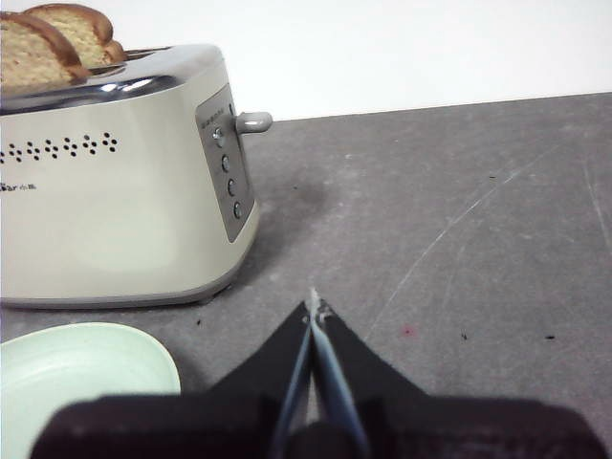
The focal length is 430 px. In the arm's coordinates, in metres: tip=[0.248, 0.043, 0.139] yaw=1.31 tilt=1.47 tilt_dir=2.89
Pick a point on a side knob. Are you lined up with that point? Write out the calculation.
Side knob: pixel (253, 120)
Where the gripper would land if it went straight down: below the image
Error right in the image ≈ -0.047 m
Error up in the image ≈ 0.251 m
Image right, in the arm's axes = (cos(yaw), sin(yaw)) = (cos(1.31), sin(1.31)) = (0.258, 0.966)
Image up, in the arm's axes = (-sin(yaw), cos(yaw)) = (-0.966, 0.258)
Move = error right × image right + error up × image up = -0.047 × (0.258, 0.966) + 0.251 × (-0.966, 0.258) = (-0.255, 0.019) m
Target = tip + move = (0.248, 0.043) + (-0.255, 0.019) = (-0.007, 0.062) m
Length of the move = √((-0.255)² + 0.019²) = 0.256 m
Lined up (within 0.02 m)? 0.256 ≥ 0.02, so no
